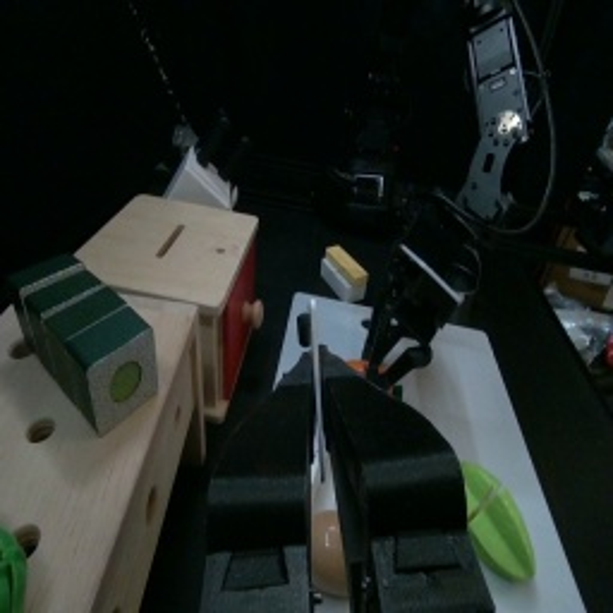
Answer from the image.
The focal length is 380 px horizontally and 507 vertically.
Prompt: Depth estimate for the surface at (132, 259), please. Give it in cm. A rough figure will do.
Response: 35 centimetres

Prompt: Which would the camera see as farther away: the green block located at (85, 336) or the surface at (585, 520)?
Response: The surface at (585, 520)

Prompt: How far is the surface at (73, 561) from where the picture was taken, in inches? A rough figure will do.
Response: 6 inches

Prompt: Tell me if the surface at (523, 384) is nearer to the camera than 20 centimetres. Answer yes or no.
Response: No

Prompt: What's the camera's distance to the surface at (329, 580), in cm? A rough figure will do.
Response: 27 centimetres

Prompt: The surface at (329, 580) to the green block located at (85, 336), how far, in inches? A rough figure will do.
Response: 8 inches

